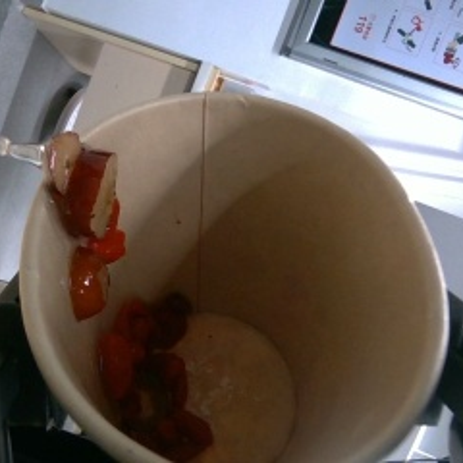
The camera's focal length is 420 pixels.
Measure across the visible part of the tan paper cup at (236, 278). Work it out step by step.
Real span ≈ 7.3 cm
Opposite edges: (20, 276), (440, 280)
Span in the image = sqrt((440 - 20)^2 + (280 - 276)^2) = 420 px
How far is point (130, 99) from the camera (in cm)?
145.9
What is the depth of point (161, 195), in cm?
11.7
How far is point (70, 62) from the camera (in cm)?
190.3
